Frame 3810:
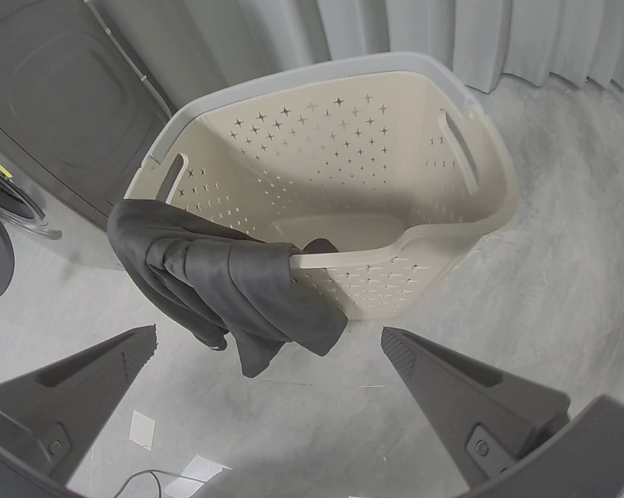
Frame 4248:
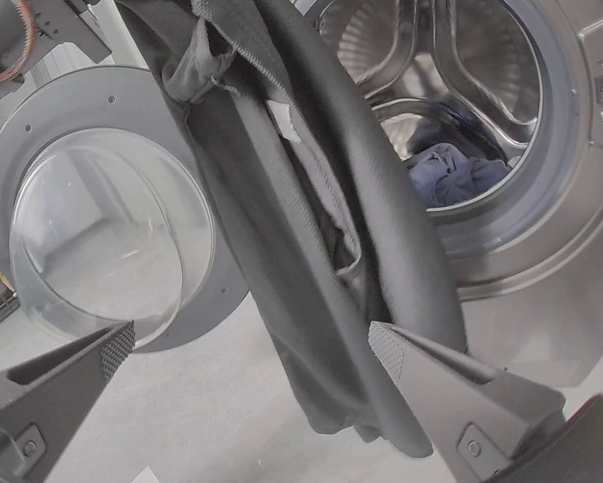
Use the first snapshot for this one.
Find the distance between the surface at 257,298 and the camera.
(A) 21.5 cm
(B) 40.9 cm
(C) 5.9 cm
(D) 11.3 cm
A
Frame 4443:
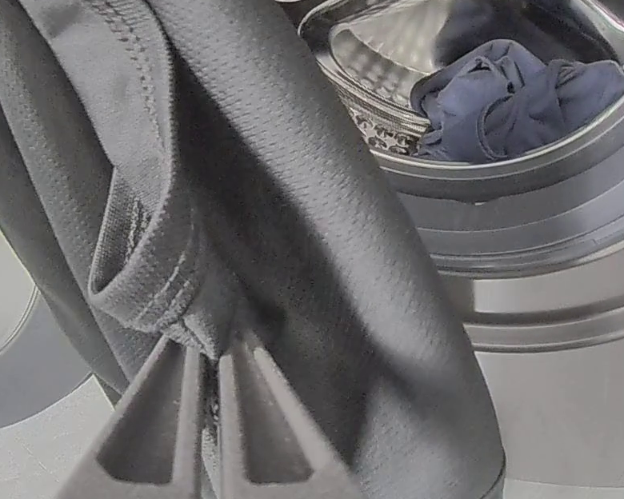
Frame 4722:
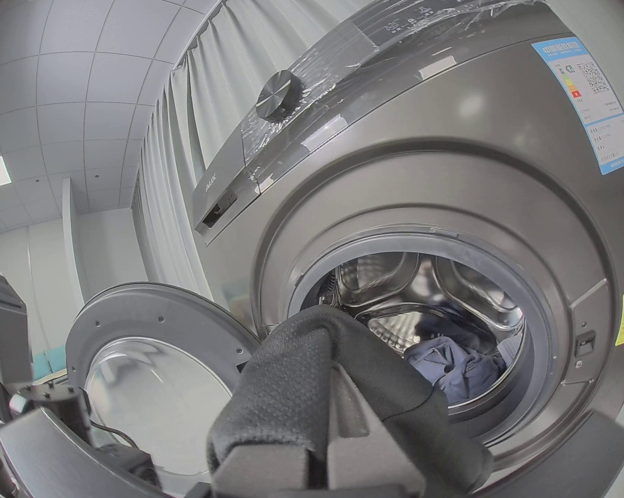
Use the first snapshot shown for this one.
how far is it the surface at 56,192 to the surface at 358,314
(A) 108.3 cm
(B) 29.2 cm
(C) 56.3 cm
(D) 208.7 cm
C
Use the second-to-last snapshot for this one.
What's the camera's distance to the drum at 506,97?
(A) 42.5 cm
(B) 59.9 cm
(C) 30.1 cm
C
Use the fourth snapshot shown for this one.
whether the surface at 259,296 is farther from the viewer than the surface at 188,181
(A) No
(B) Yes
A
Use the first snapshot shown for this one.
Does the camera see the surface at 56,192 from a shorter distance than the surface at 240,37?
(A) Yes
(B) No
A
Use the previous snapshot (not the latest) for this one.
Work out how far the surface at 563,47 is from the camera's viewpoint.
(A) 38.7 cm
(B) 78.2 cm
A
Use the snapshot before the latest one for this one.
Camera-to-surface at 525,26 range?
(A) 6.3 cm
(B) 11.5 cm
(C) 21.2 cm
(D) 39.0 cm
D
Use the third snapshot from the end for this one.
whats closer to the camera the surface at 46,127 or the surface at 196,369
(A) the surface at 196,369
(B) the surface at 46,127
B
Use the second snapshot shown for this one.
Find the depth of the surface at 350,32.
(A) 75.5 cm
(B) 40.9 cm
B
